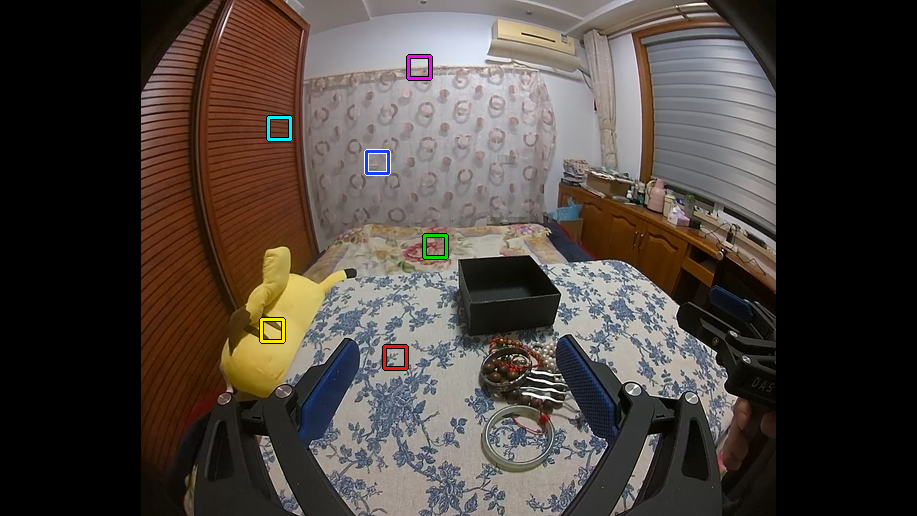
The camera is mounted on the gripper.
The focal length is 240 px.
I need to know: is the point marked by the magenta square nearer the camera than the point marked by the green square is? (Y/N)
N
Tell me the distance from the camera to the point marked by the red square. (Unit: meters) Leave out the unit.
0.29
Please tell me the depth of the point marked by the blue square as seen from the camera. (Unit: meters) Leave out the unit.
1.91
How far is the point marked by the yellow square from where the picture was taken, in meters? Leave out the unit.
0.44
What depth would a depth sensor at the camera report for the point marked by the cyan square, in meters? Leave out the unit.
0.75
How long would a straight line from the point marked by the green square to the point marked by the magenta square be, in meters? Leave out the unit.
1.67
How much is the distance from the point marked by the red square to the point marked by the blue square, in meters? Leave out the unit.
2.04
